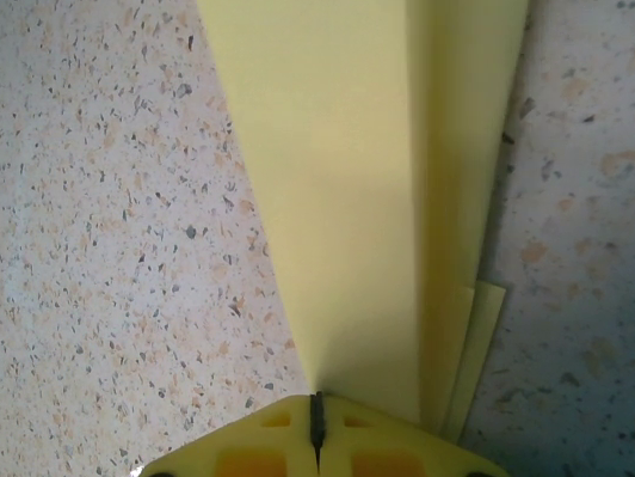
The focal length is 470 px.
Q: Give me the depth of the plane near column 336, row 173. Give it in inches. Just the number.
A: 3.1
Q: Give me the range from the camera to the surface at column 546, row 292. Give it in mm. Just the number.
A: 72
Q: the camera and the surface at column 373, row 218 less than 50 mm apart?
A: no
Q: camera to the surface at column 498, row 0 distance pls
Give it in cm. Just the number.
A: 6.7
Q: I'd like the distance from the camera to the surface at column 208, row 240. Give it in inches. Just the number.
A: 4.6
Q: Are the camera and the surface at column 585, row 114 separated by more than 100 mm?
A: no
